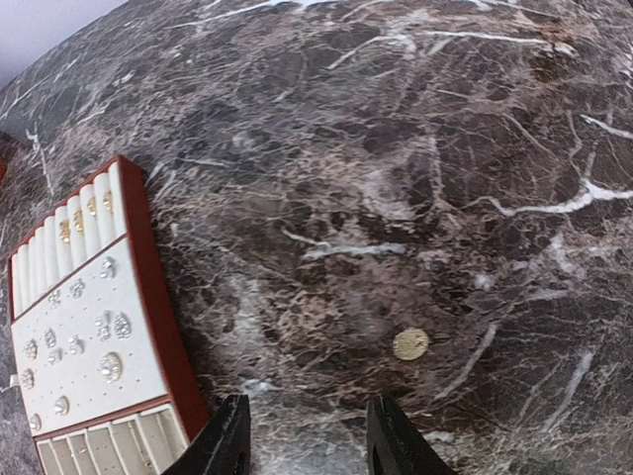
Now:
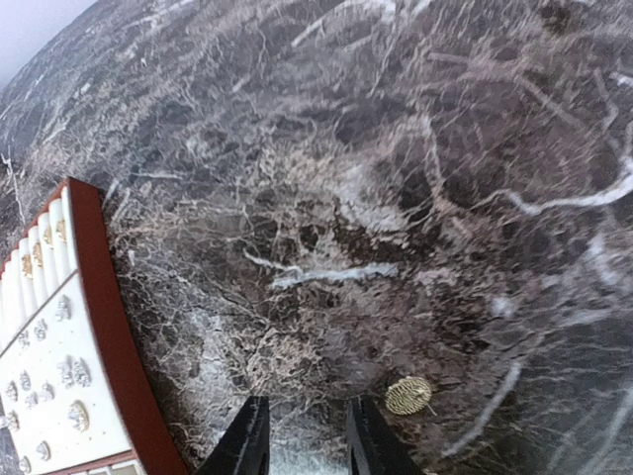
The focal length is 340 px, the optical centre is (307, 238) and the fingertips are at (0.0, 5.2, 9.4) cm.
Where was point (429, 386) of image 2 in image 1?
[426, 337]
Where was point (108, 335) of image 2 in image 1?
[151, 293]
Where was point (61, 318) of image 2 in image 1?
[105, 276]
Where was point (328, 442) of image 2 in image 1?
[343, 386]
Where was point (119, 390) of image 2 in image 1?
[159, 340]
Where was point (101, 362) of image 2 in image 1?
[145, 315]
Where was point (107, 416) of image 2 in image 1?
[144, 364]
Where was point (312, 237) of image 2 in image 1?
[339, 221]
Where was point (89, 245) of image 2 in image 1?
[136, 215]
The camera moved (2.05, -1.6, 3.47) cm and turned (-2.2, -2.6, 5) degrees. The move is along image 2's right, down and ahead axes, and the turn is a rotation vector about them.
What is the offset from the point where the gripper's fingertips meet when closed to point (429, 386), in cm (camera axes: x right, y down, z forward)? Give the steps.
In image 1: (426, 337)
Lens distortion: too large to triangulate
Estimated depth ≈ 10.2 cm
Right of the camera ≈ 4.1 cm
Down from the camera ≈ 5.0 cm
From the fingertips = (right, down, depth) - fingertips = (4.1, 5.0, 10.2) - (0.0, 5.2, 9.4) = (4.1, -0.2, 0.8) cm
Would the fingertips close on that exact spot? maybe
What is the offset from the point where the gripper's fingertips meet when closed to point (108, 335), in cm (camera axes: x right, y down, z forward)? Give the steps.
In image 1: (151, 293)
Lens distortion: too large to triangulate
Estimated depth ≈ 13.4 cm
Right of the camera ≈ -9.2 cm
Down from the camera ≈ 4.5 cm
From the fingertips = (right, down, depth) - fingertips = (-9.2, 4.5, 13.4) - (0.0, 5.2, 9.4) = (-9.2, -0.7, 4.0) cm
Would the fingertips close on that exact spot? no
